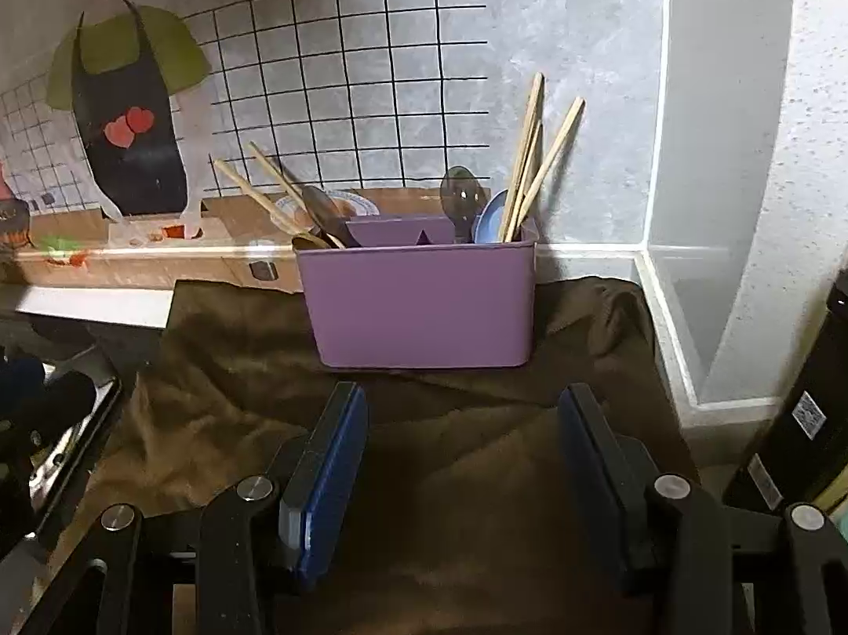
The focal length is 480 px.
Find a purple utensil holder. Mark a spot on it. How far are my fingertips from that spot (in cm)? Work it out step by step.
Where the fingertips would meet: at (466, 402), depth ≈ 12.9 cm
Purple utensil holder: at (387, 302), depth ≈ 36.7 cm
Ahead = object depth − fingertip depth = 36.7 − 12.9 = 23.8 cm
Right of the fingertips ≈ -5.8 cm
Down from the fingertips ≈ -1.2 cm
Straight-line distance = √(ahead² + right² + down²) = √(23.8² + (-5.8)² + (-1.2)²) = 24.5 cm
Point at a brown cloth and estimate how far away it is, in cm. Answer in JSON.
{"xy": [462, 624], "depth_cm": 22.6}
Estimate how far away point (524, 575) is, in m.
0.250
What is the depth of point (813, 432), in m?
0.189
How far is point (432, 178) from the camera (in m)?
0.432
